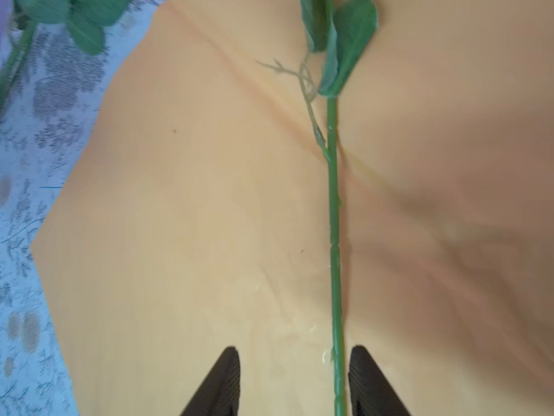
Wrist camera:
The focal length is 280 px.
- How far do I need to slide sideways to line up with the paper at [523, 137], in centimetres? No need to be exact.
- Right: 10cm
- in the cam frame, jaws up or down toward the paper
- Up
- Along the approach axis, how far is the paper ahead of the jaws, in centimetres? No need to be exact.
- 6cm
